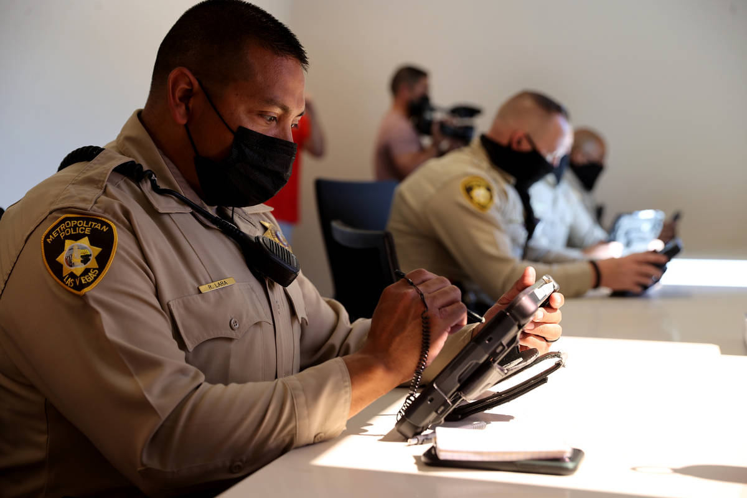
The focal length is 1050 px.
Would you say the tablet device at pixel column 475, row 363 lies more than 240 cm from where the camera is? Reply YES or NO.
NO
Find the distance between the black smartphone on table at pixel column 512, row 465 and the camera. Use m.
1.104 m
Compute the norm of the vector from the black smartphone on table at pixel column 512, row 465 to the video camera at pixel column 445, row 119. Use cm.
293.5 cm
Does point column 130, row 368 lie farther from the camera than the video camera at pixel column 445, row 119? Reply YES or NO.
NO
